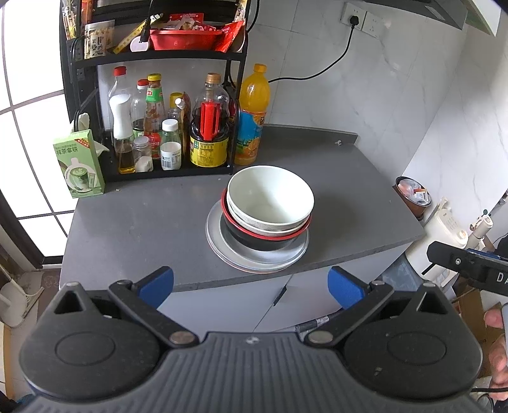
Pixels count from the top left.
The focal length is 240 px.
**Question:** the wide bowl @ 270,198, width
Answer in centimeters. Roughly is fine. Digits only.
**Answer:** 15

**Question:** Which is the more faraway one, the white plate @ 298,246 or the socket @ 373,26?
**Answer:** socket

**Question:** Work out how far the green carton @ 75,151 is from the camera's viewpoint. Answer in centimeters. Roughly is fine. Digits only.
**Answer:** 40

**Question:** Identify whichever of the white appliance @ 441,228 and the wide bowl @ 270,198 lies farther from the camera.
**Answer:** white appliance

